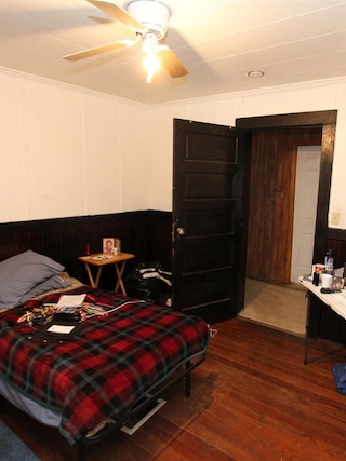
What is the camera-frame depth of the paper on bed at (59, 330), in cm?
202.7
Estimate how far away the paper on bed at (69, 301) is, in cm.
248.2
